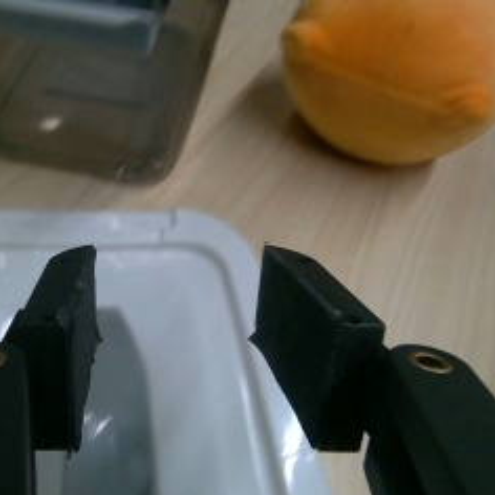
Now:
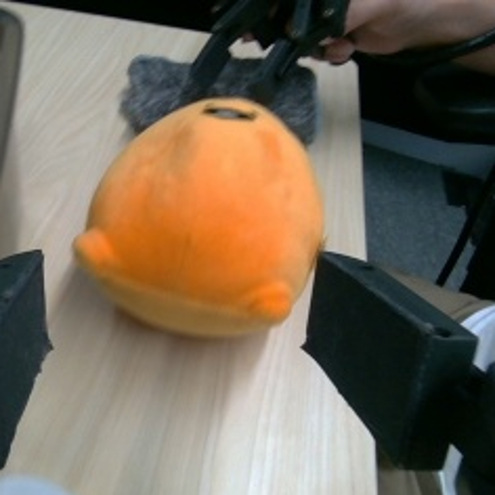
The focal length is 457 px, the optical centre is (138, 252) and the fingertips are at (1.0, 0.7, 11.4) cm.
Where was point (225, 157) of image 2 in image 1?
out of view
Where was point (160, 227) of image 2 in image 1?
[383, 12]
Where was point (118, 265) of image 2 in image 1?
[327, 49]
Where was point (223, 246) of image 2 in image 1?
[444, 36]
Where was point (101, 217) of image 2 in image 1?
[316, 9]
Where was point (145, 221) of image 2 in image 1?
[367, 9]
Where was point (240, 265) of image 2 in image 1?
[455, 59]
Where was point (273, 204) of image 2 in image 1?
out of view
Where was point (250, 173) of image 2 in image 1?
out of view
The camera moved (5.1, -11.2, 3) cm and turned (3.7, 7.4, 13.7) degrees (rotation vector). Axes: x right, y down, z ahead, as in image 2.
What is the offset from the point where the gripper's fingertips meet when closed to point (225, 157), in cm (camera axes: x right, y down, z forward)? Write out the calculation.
Same point in image 1: out of view, so can't triangulate
Depth ≈ 21.6 cm
Right of the camera = (x - centre x) × depth / focal length = (225 - 138) × 21.6 / 457 = 4.1 cm
Down from the camera = (y - centre y) × depth / focal length = (157 - 252) × 21.6 / 457 = -4.5 cm
From the fingertips = (right, down, depth) - fingertips = (4.1, -4.5, 21.6) - (1.0, 0.7, 11.4) = (3.1, -5.2, 10.2) cm
Between the fingers? no
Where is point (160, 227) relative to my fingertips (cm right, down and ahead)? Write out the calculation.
Same point in image 1: (383, 12)
Lens distortion: small
Without the rotation = (383, 12) rotated by (-3.7, -7.4, -13.7) degrees = (252, 19)
Parallax in y = 19 - 227 = -208 px
Pixels from centre = 19 - 252 = -233 px
Depth = (focal length × move down - pixels from centre × move ahead) / parallax = (457 × (-11.2) - (-233) × 3) / (-208) = (-5118.4 - (-699)) / (-208) = -4419.4 / (-208) = 21.2 cm
Right of the camera = (x - centre x) × depth / focal length = (160 - 138) × 21.2 / 457 = 1.0 cm
Down from the camera = (y - centre y) × depth / focal length = (227 - 252) × 21.2 / 457 = -1.2 cm
From the fingertips = (right, down, depth) - fingertips = (1.0, -1.2, 21.2) - (1.0, 0.7, 11.4) = (0.0, -1.9, 9.8) cm
Between the fingers? no
